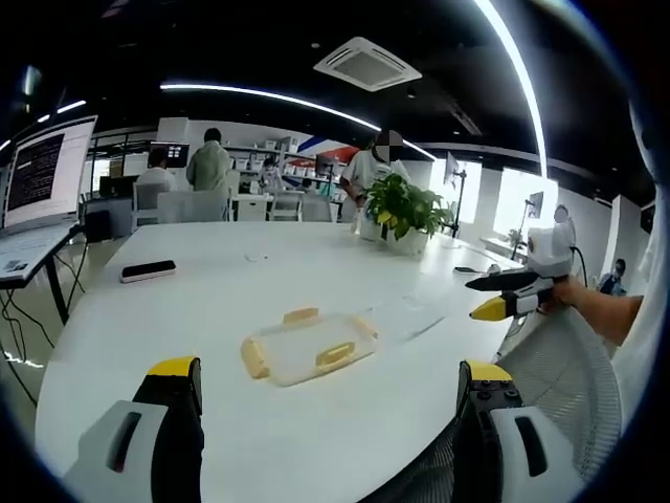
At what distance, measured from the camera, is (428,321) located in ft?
1.338

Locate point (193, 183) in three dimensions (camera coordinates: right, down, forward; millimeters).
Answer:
(-1580, -858, 2060)

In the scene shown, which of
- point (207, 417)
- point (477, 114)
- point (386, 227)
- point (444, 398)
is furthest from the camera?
point (477, 114)

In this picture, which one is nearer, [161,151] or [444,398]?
[444,398]

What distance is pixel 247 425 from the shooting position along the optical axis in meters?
0.162

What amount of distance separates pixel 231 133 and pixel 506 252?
248.17 inches

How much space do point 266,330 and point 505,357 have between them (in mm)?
398

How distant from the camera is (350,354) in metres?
0.278

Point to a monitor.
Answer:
[43,174]

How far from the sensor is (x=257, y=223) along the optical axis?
1118mm

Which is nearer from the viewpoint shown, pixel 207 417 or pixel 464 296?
pixel 207 417

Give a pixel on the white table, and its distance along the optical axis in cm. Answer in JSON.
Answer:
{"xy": [209, 305], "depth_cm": 35.1}

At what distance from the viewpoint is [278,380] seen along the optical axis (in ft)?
0.758

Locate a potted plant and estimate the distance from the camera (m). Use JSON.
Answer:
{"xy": [400, 215], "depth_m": 0.844}

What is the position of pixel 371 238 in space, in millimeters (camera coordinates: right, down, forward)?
(193, -104, 1082)

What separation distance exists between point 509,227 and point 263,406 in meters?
5.069

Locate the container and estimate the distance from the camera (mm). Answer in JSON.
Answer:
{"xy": [308, 349], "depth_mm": 294}

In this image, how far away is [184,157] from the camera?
2.466m

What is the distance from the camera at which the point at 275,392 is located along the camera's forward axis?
0.213 m

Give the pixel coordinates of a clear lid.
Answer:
[410,315]

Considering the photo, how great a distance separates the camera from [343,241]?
0.970 metres

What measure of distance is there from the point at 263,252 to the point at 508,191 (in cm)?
508.7

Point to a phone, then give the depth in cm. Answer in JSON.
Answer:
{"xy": [148, 272], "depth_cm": 38.5}
